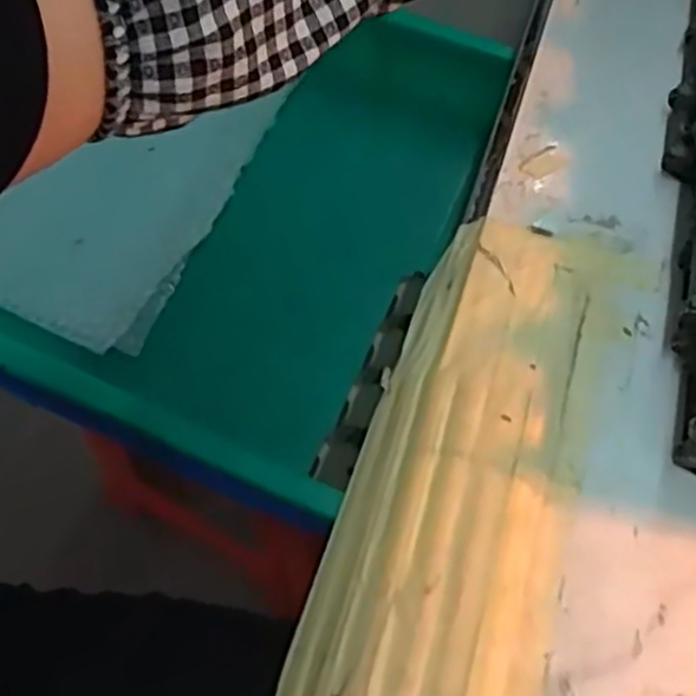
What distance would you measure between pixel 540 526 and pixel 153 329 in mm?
356

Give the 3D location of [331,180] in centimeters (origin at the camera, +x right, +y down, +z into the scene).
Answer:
(-1.3, -13.3, 59.6)

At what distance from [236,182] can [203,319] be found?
11.6 cm

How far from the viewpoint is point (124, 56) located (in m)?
0.225

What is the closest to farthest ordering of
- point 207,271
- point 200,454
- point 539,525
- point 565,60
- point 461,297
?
point 539,525
point 461,297
point 565,60
point 200,454
point 207,271

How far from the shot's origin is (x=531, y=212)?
0.333 metres

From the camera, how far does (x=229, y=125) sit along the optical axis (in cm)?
60.5

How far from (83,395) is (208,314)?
11.9 centimetres

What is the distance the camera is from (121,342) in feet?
1.802

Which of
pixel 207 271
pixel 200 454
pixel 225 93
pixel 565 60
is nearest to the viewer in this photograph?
pixel 225 93

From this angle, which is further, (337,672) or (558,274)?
(558,274)

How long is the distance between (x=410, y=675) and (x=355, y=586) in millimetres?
33

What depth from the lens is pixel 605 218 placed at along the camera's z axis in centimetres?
33.0

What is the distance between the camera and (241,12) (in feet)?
0.764

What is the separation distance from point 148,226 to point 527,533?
1.340ft

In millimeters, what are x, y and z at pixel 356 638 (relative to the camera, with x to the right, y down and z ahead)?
(3, 90, 263)

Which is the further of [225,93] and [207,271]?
[207,271]

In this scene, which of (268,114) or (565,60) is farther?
(268,114)

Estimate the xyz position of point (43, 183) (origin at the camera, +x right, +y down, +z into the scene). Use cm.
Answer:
(-23.2, -12.9, 59.2)

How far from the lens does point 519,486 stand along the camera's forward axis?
0.917 feet

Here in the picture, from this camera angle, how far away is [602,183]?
338 millimetres

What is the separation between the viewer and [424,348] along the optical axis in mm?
311

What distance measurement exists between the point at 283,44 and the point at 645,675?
0.773 feet
